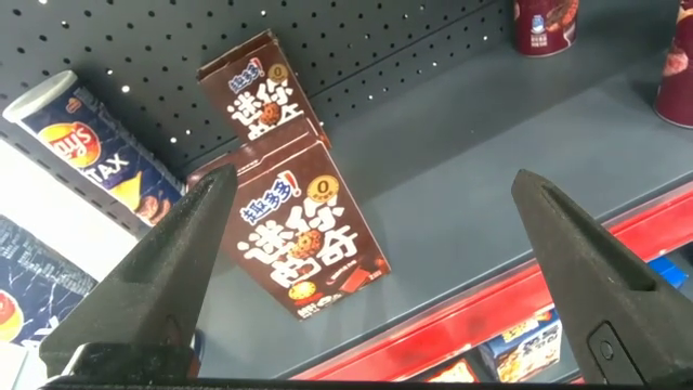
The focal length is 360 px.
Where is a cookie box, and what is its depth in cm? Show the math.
Position in the image: (299, 242)
Opposite edges: (229, 255), (349, 192)
Size in the image = sqrt((349 - 229)^2 + (255 - 192)^2) = 136 px
Real size: about 9.1 cm
Distance from the camera = focal length * real size / size in the image = 360 * 9.1 / 136 = 24.1 cm
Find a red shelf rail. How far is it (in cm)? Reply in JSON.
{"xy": [458, 324], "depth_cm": 28.1}
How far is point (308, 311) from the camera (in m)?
0.31
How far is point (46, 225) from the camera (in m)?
0.44
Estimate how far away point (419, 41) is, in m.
0.46
